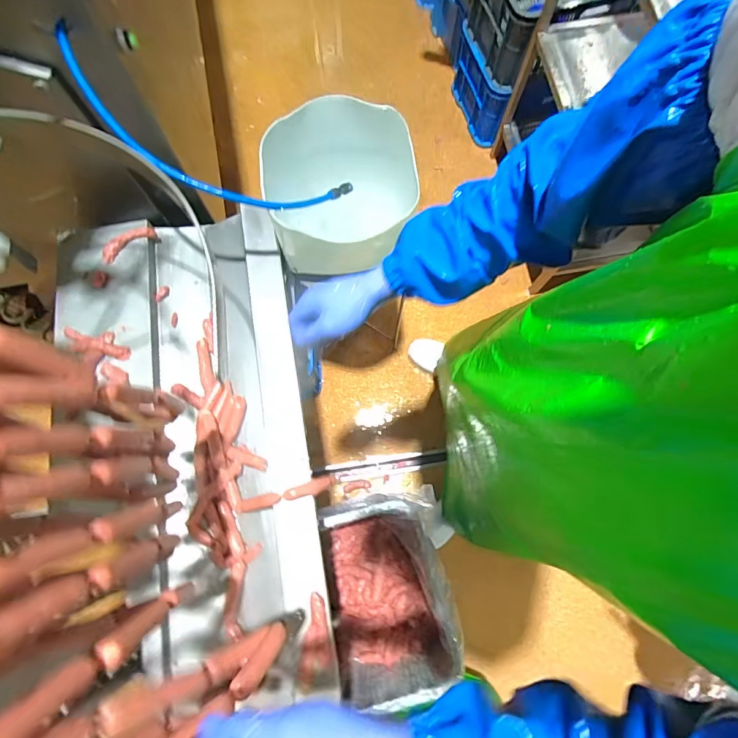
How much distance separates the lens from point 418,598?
955mm

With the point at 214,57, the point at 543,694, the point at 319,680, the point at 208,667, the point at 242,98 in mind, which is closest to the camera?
the point at 543,694

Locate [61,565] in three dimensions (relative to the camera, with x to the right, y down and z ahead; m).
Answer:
(-0.257, 0.164, 0.348)

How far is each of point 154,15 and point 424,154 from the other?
97.2cm

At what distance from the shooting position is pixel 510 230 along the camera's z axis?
1.284ft

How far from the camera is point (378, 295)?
47.5 cm

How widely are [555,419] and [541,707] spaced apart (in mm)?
227

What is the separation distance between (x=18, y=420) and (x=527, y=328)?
1.427 feet

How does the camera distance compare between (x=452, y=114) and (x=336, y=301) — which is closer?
(x=336, y=301)

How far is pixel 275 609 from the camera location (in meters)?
0.724

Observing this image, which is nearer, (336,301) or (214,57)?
(336,301)

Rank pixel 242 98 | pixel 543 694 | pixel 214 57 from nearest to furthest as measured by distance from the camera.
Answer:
1. pixel 543 694
2. pixel 242 98
3. pixel 214 57

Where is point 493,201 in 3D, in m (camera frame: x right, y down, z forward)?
(0.118, -0.159, 0.395)

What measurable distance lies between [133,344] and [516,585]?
49.92 inches

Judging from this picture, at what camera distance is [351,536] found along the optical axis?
1019 millimetres

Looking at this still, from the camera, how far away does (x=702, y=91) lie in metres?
0.212

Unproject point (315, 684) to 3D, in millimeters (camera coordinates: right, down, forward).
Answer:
(-84, 493, 649)

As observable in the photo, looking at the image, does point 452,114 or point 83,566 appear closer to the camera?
point 83,566

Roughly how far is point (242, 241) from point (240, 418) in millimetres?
372

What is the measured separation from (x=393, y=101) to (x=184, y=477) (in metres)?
1.688

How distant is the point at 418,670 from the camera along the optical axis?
33.96 inches

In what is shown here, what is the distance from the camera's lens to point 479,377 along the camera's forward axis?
0.472 m

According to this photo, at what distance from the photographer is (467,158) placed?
167.0 cm
